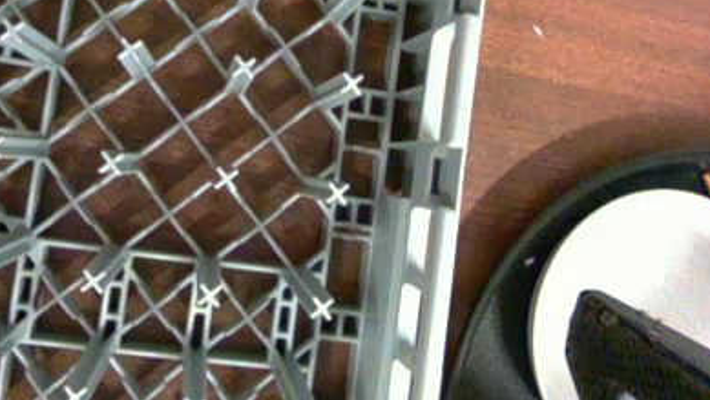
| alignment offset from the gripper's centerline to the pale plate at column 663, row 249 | right by 25 cm / down by 18 cm |
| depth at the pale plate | 39 cm |
